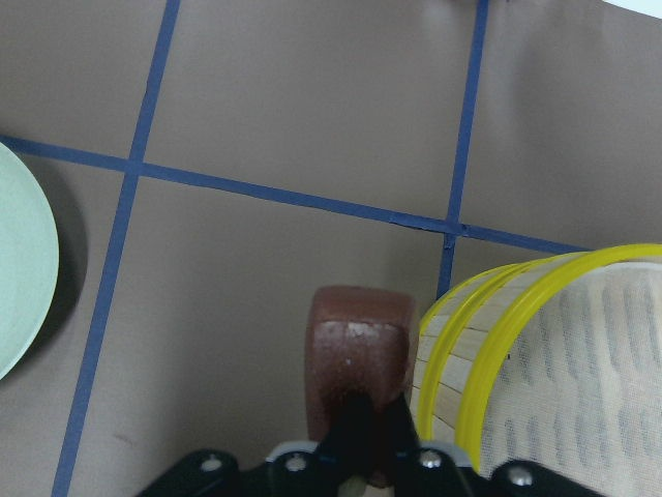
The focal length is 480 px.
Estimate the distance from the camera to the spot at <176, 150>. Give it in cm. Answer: 35.3 cm
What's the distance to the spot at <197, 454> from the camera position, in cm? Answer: 11.3 cm
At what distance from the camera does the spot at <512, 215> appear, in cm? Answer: 39.1 cm
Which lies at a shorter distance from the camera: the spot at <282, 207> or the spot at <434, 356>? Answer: The spot at <434, 356>
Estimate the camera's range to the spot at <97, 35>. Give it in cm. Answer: 35.5 cm
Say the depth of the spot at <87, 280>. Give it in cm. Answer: 32.9 cm
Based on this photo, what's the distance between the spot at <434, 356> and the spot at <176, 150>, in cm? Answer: 23.3 cm
